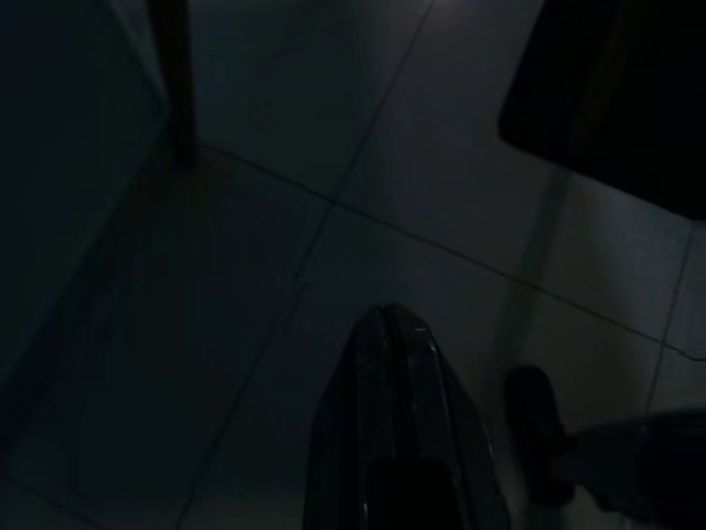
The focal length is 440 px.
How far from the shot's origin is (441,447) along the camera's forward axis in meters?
0.07

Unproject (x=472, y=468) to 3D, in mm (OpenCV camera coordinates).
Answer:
(18, 31, 68)

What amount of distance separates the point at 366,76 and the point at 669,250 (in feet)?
2.06

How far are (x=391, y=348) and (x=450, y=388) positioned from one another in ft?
0.04

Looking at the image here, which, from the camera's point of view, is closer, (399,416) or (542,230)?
(399,416)

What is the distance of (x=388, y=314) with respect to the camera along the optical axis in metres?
0.09

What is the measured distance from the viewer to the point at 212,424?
2.189 feet

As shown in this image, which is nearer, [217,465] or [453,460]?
[453,460]

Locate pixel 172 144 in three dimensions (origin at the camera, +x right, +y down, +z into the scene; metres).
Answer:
(-0.313, -0.212, 0.761)

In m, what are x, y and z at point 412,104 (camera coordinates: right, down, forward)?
(0.108, -0.303, 0.826)

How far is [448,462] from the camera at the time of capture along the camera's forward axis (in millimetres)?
67

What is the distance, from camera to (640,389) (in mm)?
716

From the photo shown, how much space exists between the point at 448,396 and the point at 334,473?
0.02 metres

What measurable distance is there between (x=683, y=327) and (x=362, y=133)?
25.43 inches

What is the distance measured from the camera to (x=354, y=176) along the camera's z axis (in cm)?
78.4

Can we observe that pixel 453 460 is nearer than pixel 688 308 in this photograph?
Yes

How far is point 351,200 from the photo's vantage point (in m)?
0.77

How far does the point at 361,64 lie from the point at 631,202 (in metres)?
0.56

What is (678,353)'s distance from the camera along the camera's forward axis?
28.98 inches

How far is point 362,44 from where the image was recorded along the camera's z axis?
853 mm

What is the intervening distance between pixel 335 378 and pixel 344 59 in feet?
2.83
